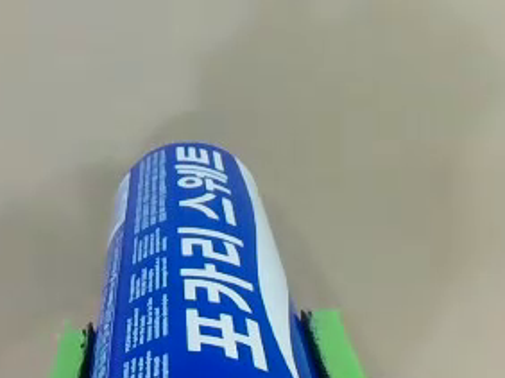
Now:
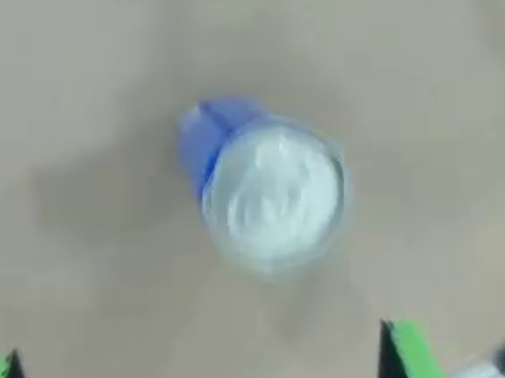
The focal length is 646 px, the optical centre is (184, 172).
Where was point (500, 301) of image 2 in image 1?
out of view
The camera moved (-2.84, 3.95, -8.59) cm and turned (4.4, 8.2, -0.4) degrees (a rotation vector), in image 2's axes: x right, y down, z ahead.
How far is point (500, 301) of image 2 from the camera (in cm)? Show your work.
Same point in image 1: out of view, so can't triangulate
Estimated depth ≈ 38.2 cm
